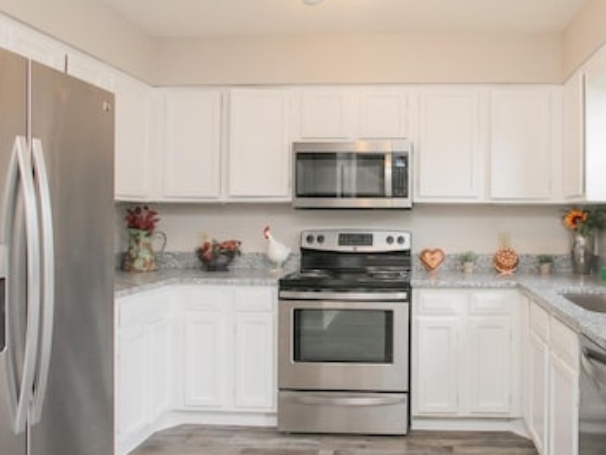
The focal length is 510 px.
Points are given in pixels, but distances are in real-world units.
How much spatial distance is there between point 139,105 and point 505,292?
260 cm

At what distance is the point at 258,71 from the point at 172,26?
0.60 m

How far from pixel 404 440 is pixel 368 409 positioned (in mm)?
262

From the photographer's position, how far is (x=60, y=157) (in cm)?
188

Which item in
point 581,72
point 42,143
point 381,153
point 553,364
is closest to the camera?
point 42,143

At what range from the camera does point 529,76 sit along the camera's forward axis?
312cm

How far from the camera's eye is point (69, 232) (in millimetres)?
1934

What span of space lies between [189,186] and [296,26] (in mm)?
1276

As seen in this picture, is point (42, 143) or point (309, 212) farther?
point (309, 212)

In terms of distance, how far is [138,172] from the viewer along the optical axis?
3.48 m

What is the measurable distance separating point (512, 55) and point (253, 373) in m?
2.60

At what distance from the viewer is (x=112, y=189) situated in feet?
7.18

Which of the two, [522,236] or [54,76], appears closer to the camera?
[54,76]

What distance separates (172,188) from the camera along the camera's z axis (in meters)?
3.64

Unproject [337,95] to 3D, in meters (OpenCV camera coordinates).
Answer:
(0.24, -0.89, 3.38)

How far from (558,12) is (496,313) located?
1.83m

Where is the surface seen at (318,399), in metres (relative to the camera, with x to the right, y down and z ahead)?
(0.11, 0.98, 3.01)

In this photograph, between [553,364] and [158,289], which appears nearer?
[553,364]

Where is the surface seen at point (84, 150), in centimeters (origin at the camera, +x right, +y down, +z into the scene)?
(-76, -28, 200)

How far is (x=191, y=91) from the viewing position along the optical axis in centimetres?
363

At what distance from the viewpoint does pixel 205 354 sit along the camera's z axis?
3.26 metres

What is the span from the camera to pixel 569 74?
2922 mm

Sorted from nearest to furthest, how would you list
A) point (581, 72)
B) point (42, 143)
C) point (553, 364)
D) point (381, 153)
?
1. point (42, 143)
2. point (553, 364)
3. point (581, 72)
4. point (381, 153)
